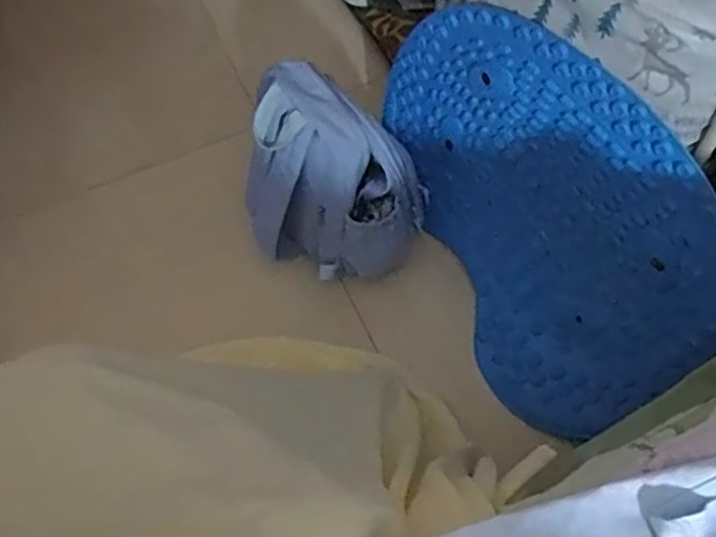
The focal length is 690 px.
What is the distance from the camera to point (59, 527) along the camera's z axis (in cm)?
48.8

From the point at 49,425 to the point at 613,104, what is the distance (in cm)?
65.0

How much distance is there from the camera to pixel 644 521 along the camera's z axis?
1.549ft

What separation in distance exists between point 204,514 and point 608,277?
25.10 inches

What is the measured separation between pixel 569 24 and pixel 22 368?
0.66 metres

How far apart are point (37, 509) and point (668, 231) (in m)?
0.71

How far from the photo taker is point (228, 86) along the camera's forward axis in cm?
179.7

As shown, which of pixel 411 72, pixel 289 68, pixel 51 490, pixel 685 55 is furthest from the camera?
pixel 411 72

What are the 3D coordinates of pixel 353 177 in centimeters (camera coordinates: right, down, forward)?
(-0.5, -13.0, 97.0)

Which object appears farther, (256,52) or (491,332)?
(256,52)

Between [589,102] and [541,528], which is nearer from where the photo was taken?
[541,528]

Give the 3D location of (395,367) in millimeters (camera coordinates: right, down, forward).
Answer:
(58, 152, 1071)

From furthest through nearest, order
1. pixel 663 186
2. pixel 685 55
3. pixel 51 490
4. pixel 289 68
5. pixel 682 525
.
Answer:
pixel 289 68 > pixel 663 186 > pixel 685 55 > pixel 51 490 > pixel 682 525

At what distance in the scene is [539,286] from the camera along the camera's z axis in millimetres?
1008

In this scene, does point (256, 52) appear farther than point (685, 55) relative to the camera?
Yes

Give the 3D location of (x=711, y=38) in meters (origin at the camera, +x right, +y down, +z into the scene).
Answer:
(0.343, -0.224, 0.659)

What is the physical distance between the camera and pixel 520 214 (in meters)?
1.00

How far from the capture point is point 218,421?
22.26 inches

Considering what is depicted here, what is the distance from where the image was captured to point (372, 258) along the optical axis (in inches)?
40.98

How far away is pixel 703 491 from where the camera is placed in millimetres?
471

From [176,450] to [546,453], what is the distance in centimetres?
39.1

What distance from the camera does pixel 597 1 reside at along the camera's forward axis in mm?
714

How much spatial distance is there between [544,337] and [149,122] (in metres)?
1.27
